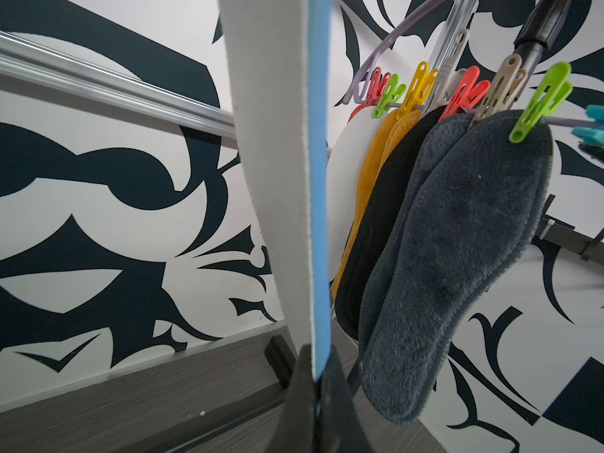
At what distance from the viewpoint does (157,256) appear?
40.9cm

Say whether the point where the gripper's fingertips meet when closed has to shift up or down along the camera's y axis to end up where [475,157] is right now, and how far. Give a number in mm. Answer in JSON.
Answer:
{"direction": "up", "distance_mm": 94}

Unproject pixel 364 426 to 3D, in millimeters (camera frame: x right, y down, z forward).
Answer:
(121, 358, 490)

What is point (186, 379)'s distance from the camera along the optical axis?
0.453 meters

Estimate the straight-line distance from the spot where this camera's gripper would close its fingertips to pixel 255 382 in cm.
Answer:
46.4

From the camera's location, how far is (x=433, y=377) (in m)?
0.197

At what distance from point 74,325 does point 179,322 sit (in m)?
0.149

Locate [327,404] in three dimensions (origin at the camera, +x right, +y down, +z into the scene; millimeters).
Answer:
(7, 44, 67)

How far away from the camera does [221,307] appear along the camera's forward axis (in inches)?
21.11

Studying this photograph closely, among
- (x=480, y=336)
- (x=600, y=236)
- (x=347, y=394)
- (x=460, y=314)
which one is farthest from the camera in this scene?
(x=480, y=336)

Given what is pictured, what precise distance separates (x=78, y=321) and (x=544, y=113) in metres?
0.559

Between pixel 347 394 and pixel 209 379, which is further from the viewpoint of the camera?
pixel 209 379

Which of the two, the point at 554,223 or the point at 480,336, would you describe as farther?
the point at 480,336

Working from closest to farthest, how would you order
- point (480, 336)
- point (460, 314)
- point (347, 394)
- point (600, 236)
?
point (347, 394)
point (460, 314)
point (600, 236)
point (480, 336)

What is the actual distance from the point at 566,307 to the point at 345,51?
0.574m

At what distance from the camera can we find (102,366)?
0.428 m

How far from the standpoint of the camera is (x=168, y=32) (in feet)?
0.954

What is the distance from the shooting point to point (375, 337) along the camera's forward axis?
228 millimetres

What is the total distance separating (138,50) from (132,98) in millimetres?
53

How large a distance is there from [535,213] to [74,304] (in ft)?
1.708

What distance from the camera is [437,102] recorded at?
0.220 meters

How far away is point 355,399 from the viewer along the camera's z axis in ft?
1.758

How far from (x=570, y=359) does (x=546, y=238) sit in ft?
0.654

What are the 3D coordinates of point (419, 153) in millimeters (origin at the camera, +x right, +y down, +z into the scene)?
(102, -59, 212)

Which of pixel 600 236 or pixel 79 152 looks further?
pixel 600 236

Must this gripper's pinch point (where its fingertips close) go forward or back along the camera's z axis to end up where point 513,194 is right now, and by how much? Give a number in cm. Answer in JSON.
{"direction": "forward", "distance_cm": 6.4}

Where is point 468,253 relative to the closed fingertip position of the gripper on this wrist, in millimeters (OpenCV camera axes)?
(116, -29, 81)
